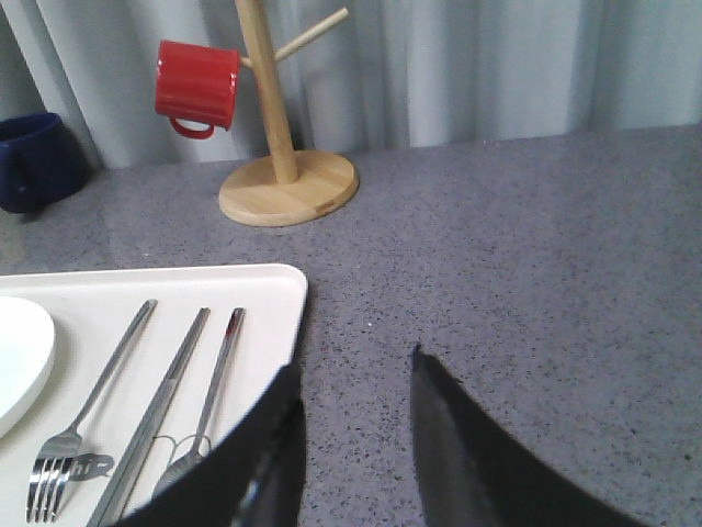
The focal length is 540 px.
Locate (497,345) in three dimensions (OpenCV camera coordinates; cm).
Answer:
(10.1, 6.4, 36.6)

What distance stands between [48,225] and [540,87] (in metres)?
0.547

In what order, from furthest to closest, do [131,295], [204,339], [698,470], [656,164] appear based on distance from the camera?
[656,164], [131,295], [204,339], [698,470]

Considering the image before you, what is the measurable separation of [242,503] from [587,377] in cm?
31.9

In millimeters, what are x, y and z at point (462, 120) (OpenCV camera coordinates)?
(132, -150, 621)

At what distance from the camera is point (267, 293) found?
1.433 ft

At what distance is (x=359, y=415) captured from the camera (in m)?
0.333

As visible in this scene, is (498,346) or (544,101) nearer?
(498,346)

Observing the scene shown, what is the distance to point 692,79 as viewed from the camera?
57.1cm

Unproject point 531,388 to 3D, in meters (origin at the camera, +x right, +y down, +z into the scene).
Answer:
(0.113, 0.085, 0.335)

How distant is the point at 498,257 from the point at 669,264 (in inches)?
4.91

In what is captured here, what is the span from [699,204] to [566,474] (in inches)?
12.25

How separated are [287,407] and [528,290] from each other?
349 mm

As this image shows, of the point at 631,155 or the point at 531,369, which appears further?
the point at 631,155

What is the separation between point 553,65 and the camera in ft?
1.894

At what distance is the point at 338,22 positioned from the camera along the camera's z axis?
498mm

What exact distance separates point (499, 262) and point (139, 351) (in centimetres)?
28.7

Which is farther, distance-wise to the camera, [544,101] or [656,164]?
[544,101]

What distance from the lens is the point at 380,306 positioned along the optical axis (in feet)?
1.353

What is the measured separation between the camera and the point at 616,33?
1.854ft

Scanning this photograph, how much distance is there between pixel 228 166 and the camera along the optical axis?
2.133ft

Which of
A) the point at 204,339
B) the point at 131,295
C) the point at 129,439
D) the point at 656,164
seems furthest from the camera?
the point at 656,164

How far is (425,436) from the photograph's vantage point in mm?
95
